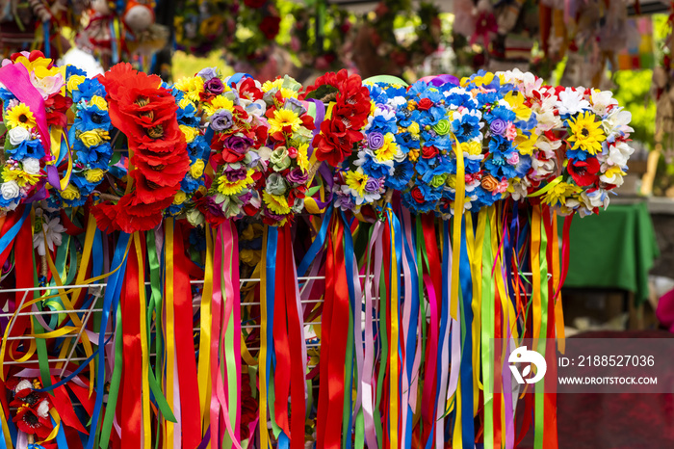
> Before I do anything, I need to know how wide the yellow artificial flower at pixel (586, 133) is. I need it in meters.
approx. 0.059 meters
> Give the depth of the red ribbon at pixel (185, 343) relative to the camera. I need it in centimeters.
approx. 120.8 centimeters
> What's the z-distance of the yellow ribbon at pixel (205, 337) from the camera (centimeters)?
approx. 121.5 centimeters
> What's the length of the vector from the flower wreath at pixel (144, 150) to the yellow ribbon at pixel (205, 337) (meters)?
approx. 0.270 meters
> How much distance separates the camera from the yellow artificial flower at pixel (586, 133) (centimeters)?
approx. 128.3 centimeters
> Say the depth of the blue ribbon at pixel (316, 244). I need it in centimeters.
approx. 125.7 centimeters
